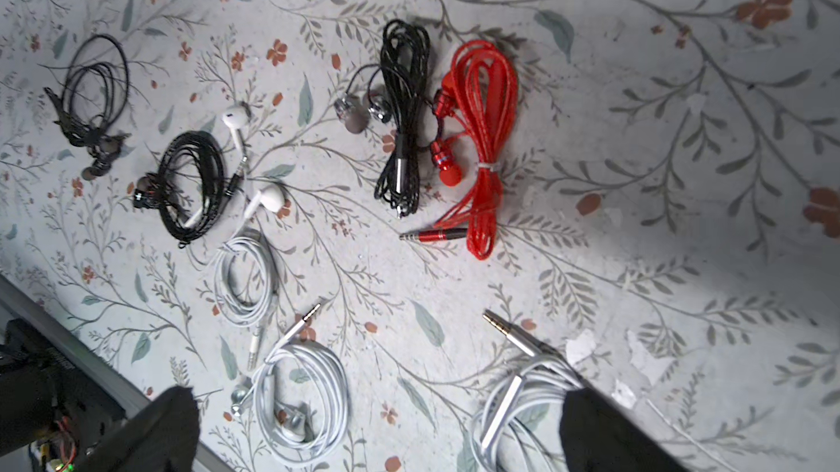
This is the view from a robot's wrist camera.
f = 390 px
[request] Looking at this photo, which direction (right or left) should the gripper shift to avoid the white earphones at pixel (306, 405)?
[reply] right
[request] Tell me if the black coil at pixel (404, 106) is up or down from the white earphones at pixel (306, 405) in this photo.
[reply] up
